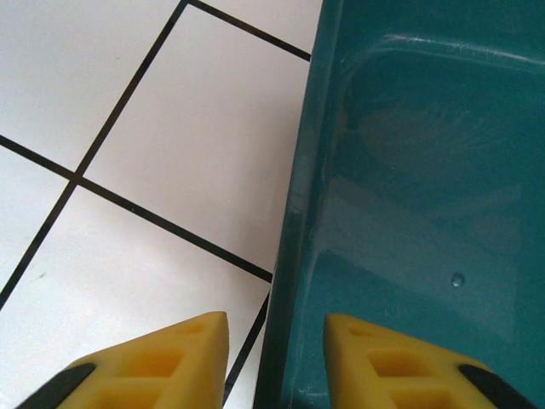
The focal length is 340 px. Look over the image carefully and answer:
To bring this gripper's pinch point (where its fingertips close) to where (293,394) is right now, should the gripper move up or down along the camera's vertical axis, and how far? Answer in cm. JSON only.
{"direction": "down", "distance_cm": 4.2}

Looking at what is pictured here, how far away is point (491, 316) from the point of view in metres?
0.14

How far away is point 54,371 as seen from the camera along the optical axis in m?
0.14

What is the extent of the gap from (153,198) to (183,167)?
0.02 metres

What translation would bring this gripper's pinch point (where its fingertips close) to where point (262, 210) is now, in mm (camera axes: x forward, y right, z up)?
(55, -5, 33)

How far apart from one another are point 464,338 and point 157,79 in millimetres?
178

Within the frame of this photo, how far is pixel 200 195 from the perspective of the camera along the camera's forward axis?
5.84 inches

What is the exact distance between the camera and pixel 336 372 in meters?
0.08

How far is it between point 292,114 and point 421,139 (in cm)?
6.0

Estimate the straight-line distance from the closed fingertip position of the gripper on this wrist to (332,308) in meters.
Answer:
0.05

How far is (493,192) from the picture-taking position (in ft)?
0.50

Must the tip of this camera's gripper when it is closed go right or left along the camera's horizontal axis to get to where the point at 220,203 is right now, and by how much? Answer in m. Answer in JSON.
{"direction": "left", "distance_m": 0.023}

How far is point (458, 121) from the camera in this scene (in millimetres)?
153

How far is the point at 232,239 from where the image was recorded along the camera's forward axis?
146 mm

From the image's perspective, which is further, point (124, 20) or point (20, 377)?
point (124, 20)

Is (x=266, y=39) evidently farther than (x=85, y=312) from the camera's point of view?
Yes

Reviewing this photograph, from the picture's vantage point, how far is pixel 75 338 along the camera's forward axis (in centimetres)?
13.8

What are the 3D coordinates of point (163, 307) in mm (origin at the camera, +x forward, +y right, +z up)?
(141, -45, -42)

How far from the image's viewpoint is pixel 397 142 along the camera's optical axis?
0.15 meters

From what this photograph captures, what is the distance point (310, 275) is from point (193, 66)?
0.358 ft

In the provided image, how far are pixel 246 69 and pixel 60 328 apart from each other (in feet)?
0.46

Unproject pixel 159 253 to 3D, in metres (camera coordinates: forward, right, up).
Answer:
(0.144, -0.048, -0.020)

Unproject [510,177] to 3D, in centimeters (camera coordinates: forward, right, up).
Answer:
(15.3, 11.0, 1.3)

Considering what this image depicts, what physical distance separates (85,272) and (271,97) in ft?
0.37
